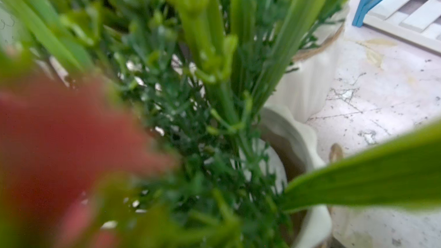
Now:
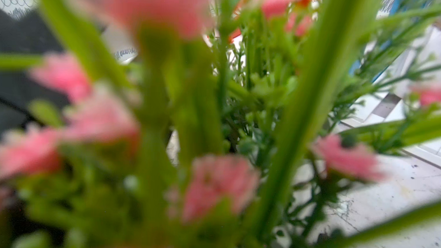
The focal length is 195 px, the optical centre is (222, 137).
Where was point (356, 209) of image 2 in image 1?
[360, 94]
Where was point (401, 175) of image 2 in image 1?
[411, 68]
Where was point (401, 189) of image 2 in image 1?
[408, 79]
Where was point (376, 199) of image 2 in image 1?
[381, 87]
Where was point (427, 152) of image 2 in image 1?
out of view
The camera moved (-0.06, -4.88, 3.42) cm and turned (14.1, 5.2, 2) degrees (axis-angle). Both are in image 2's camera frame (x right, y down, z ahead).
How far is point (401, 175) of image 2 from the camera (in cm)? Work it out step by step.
In image 1: (411, 68)
Lens distortion: small, but non-square pixels can throw off triangulation
Depth ~ 17.1 cm
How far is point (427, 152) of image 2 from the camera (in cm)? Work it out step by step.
In image 1: out of view, so can't triangulate
Depth ~ 16.7 cm
